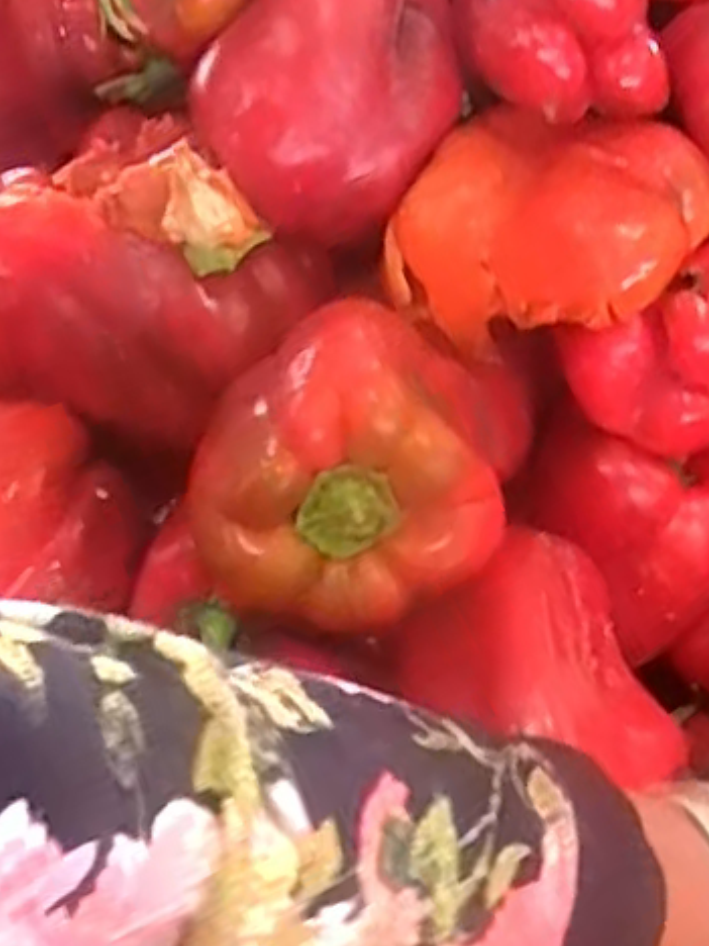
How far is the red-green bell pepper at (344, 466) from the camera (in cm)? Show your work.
Opposite edges: (346, 298), (344, 635)
Real size ~ 11.9 cm
Size in pixels = sqrt((346 - 344)**2 + (635 - 298)**2) = 337 px
Focal length ~ 1150 px
Distance = focal length * real size / size in pixels = 1150 * 11.9 / 337 = 40.6 cm
